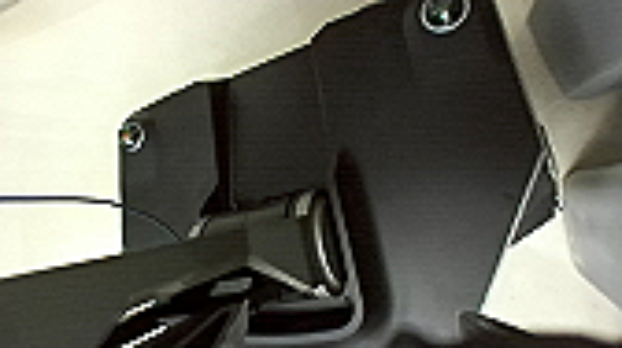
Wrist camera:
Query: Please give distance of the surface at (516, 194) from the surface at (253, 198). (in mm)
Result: From the surface at (516, 194) to the surface at (253, 198) it is 350 mm.
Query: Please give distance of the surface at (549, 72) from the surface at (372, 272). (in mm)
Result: From the surface at (549, 72) to the surface at (372, 272) it is 499 mm.
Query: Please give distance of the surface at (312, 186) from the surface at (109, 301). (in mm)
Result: From the surface at (312, 186) to the surface at (109, 301) it is 315 mm.
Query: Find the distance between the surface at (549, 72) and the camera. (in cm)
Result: The surface at (549, 72) has a depth from the camera of 59.1 cm.
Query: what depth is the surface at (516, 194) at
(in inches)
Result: The camera is separated from the surface at (516, 194) by 14.1 in.
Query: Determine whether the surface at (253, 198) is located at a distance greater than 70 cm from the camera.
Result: No.
